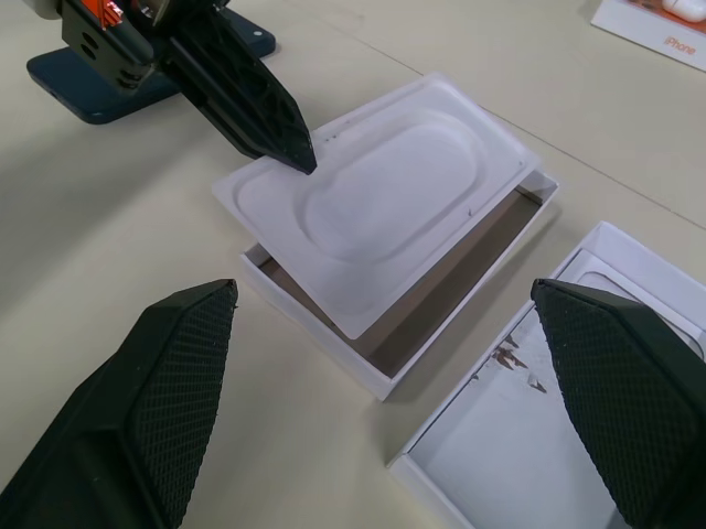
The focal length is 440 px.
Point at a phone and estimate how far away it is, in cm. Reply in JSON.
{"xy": [84, 104], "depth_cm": 25.8}
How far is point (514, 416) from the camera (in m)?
0.176
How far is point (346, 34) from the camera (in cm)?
35.6
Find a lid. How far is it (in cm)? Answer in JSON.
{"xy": [415, 165], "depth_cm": 22.6}
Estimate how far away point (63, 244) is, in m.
0.209
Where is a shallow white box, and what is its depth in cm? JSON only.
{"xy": [499, 457], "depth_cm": 16.7}
